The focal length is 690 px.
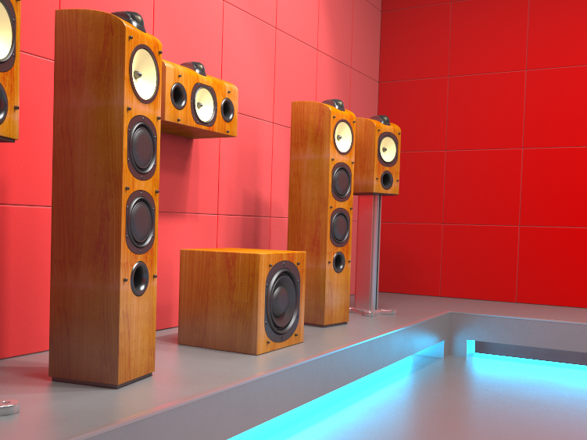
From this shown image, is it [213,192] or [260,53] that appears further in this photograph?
[260,53]

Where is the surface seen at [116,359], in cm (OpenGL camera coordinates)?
(-48, -38, -185)

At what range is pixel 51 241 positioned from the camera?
192 cm

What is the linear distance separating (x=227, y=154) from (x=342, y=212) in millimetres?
622

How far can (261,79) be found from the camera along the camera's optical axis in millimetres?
3591

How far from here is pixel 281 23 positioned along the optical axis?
3.76m

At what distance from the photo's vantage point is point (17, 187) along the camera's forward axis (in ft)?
7.32

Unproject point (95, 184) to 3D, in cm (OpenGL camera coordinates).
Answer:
(-54, 10, -188)

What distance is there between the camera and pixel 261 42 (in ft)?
11.8

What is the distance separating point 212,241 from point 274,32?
1221 mm

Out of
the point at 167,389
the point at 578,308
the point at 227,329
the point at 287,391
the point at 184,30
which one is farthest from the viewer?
the point at 578,308

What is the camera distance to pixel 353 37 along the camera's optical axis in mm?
4618

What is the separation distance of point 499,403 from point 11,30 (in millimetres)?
2312

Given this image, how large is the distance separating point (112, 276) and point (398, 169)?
2194 mm

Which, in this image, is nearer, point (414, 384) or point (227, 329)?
point (227, 329)

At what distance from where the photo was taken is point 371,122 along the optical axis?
11.9ft

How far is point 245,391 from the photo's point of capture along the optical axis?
2.01 m

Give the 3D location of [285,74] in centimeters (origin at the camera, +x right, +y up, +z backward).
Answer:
(-4, 79, -382)

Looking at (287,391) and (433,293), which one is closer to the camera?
(287,391)

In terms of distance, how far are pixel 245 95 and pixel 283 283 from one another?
1230mm

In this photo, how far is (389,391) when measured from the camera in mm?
3005

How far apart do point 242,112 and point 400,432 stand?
1.75 metres

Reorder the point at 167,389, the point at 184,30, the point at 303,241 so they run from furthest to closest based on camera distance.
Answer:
the point at 303,241, the point at 184,30, the point at 167,389
